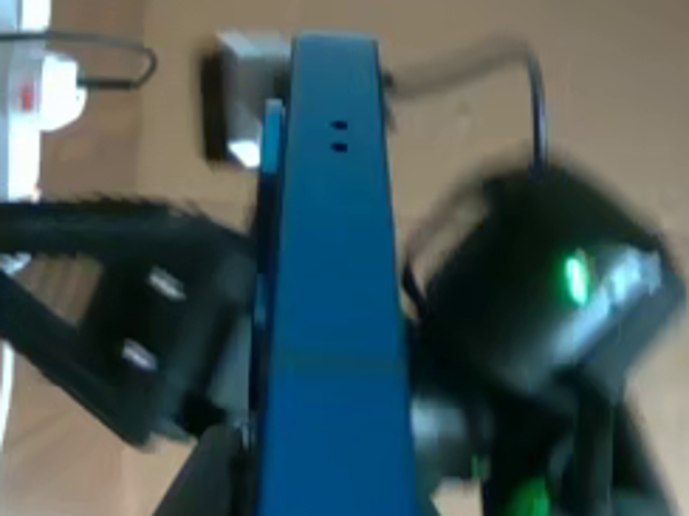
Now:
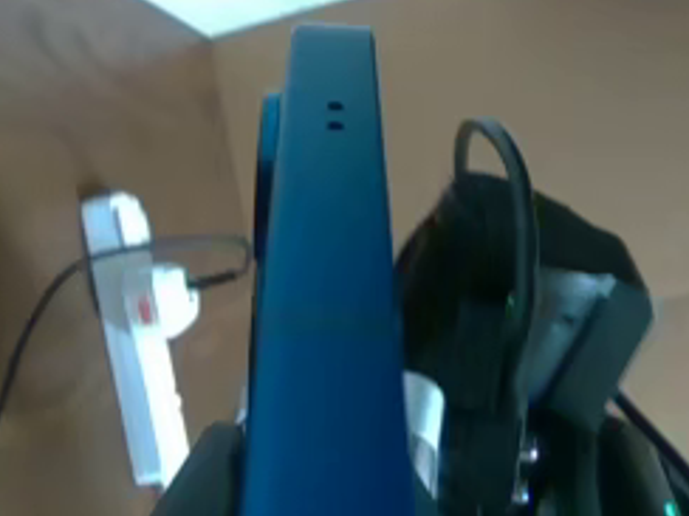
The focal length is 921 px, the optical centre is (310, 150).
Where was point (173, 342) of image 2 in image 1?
[47, 136]
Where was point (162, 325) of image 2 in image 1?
[41, 116]
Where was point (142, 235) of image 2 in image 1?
[42, 20]
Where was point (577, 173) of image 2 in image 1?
[485, 82]
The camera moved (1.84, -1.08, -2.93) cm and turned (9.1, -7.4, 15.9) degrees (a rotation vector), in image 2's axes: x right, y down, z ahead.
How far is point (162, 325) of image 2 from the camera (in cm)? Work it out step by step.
Match in image 1: (41, 116)
Lens distortion: small
Corrected for the turn = (41, 116) rotated by (-9.1, 7.4, -15.9) degrees = (183, 318)
Shift in x = 183 - 162 = 21 px
Pixels from centre = 183 - 310 = -127 px
Depth = (focal length × move right - pixels from centre × move ahead) / shift = (921 × 1.84 - (-127) × (-2.93)) / 21 = (1694.64 - 372.11) / 21 = 1322.53 / 21 = 63.0 cm
